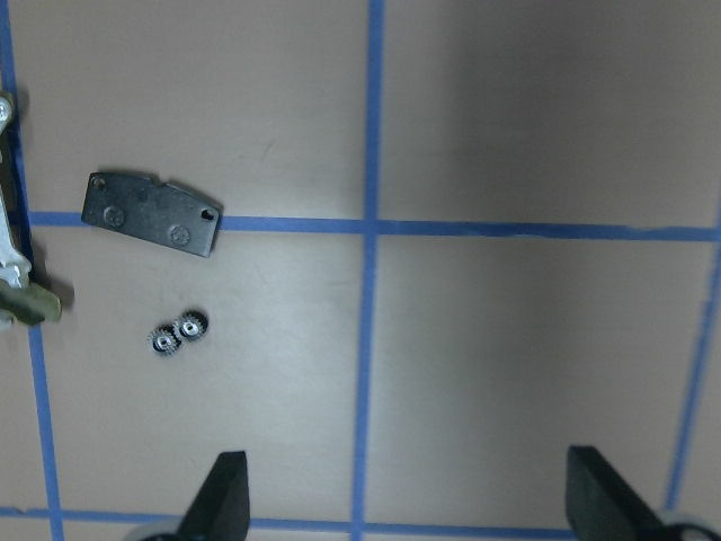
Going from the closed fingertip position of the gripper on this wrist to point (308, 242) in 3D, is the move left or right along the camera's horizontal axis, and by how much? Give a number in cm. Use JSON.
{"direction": "left", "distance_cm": 5.6}

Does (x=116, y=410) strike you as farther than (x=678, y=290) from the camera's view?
Yes

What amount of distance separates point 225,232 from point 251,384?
0.131m

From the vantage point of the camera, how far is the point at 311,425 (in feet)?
1.471

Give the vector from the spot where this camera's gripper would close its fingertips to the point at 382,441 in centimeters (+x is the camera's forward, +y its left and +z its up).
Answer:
(28.9, -0.4, -8.8)

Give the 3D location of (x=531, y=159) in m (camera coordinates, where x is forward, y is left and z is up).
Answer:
(0.396, -0.127, 0.086)

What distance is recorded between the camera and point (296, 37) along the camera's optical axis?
1.254ft

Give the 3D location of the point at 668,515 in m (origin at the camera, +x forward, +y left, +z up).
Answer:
(0.458, -0.268, -0.214)

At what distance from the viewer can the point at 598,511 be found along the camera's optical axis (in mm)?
125

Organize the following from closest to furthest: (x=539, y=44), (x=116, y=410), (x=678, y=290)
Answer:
(x=539, y=44), (x=678, y=290), (x=116, y=410)

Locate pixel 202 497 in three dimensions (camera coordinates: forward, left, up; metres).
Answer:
(0.119, 0.037, -0.051)

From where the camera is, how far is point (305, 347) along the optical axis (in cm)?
43.3

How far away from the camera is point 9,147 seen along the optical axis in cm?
40.3

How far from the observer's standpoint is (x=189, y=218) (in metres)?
0.405

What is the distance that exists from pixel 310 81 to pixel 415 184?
0.358 ft

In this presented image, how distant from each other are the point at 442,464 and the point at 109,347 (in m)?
0.300

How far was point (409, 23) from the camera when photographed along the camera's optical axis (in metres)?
0.378

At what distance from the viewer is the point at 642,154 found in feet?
1.290

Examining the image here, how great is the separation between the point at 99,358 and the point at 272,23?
1.000 feet

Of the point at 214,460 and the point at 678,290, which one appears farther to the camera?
the point at 214,460

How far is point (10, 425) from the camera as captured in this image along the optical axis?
455 mm

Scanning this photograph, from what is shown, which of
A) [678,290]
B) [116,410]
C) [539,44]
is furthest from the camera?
[116,410]

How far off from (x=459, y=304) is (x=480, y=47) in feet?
0.637

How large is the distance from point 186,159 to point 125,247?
0.088m

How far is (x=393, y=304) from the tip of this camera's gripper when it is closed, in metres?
0.265

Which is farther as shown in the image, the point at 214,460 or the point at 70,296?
the point at 214,460

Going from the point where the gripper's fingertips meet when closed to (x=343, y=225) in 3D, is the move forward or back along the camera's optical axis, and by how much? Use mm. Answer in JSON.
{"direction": "forward", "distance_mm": 250}
